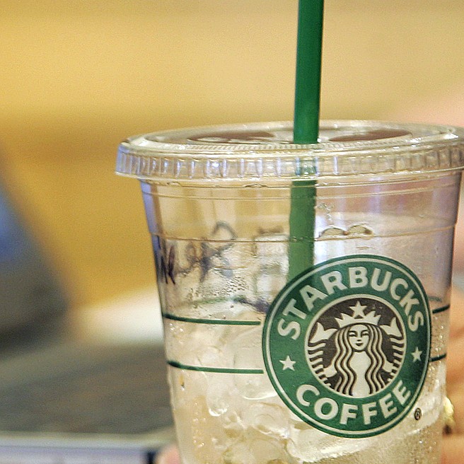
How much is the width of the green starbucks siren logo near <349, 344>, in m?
That'd be about 0.048m.
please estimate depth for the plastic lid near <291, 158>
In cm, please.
Looks like 41.0cm.
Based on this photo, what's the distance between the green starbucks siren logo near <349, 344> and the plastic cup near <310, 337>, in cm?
Close to 1.1cm.
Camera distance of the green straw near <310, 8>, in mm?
Close to 418mm.
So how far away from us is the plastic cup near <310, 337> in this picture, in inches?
Close to 16.2in.
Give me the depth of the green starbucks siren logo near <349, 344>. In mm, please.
I'd say 412mm.
